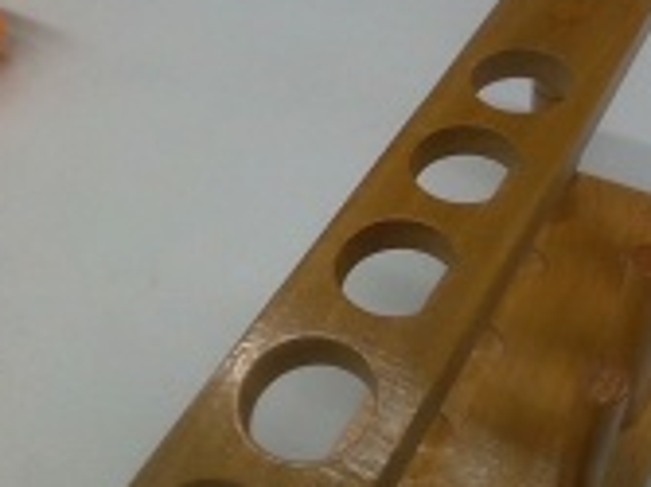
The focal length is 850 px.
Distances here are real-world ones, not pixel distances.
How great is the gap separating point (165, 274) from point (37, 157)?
0.284ft

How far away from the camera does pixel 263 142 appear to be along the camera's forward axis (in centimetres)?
31.2

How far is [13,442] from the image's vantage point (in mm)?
242

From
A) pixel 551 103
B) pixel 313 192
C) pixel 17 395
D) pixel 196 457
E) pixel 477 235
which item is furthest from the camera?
pixel 313 192

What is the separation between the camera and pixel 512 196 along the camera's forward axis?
0.17 metres

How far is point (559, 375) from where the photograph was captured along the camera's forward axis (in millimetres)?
219

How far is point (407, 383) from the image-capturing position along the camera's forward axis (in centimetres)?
14.4

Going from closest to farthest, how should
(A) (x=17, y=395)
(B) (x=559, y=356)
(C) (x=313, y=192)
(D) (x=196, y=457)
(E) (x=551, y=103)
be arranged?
(D) (x=196, y=457) → (E) (x=551, y=103) → (B) (x=559, y=356) → (A) (x=17, y=395) → (C) (x=313, y=192)

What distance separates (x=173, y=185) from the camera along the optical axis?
30.3 cm

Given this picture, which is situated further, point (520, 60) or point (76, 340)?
point (76, 340)

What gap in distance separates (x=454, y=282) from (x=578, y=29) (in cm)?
8.1

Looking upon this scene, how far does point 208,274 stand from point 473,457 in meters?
0.11

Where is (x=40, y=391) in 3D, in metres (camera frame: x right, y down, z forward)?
(-0.084, 0.043, 0.252)

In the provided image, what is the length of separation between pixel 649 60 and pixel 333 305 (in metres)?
0.22

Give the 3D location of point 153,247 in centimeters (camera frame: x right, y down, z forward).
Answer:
(-5.8, 0.1, 28.5)

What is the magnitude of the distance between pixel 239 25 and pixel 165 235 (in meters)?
0.12

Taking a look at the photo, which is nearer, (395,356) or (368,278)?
(395,356)

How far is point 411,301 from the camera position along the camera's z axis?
0.26m

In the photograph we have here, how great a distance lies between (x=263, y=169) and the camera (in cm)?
30.3

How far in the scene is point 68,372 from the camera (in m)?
0.26

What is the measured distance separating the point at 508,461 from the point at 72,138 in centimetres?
20.7

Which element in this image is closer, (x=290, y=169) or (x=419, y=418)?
(x=419, y=418)

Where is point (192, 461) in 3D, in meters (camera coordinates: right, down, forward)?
(-0.021, 0.034, 0.138)
